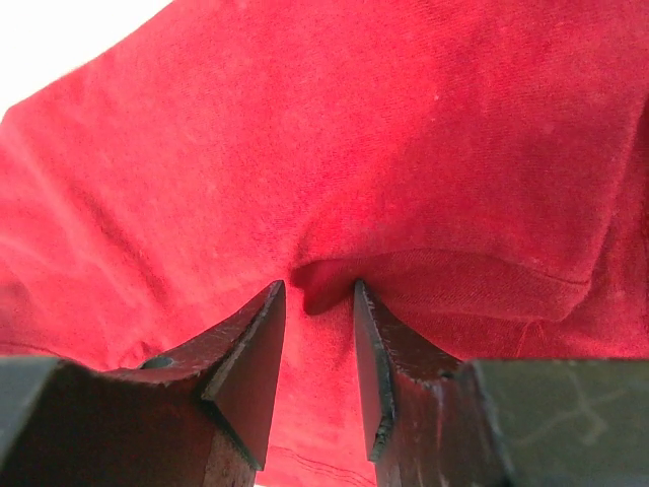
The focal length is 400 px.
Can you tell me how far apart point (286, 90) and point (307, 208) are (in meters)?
0.04

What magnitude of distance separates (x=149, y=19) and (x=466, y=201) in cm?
11.6

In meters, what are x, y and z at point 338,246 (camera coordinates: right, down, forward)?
(0.002, 0.002, 0.137)

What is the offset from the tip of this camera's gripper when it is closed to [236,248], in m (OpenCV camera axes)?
(-0.032, -0.016, 0.005)

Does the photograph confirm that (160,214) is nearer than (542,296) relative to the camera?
No

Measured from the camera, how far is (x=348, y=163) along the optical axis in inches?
4.91

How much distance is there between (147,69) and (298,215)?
0.07 metres

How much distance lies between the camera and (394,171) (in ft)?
0.40

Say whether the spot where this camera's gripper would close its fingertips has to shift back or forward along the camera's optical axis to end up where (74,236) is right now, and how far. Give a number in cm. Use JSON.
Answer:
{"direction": "forward", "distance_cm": 4.0}

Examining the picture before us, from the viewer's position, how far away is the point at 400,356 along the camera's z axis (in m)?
0.08

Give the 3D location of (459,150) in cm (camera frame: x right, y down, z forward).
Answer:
(3.7, -2.6, 11.5)

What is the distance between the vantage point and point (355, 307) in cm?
14.8

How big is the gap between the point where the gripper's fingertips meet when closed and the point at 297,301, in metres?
0.01

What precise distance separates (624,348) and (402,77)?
0.11 m

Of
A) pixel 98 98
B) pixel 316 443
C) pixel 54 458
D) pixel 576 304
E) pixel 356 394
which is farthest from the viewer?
pixel 316 443

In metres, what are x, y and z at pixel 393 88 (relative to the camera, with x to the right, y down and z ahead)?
(0.017, -0.043, 0.112)

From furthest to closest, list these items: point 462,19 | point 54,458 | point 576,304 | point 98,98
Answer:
point 98,98 → point 576,304 → point 462,19 → point 54,458

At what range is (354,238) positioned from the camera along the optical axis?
5.29 inches

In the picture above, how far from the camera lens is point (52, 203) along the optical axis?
0.597ft

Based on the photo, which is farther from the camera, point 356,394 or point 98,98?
point 356,394

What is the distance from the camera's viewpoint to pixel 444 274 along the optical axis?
0.438 ft

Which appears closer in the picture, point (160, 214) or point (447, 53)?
point (447, 53)

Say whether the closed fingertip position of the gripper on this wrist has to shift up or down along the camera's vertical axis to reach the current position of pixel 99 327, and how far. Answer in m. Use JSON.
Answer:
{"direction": "down", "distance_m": 0.031}

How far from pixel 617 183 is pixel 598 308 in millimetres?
40

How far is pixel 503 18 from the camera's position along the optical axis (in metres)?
0.10

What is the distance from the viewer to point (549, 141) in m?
0.11

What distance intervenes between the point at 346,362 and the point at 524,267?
8.2cm
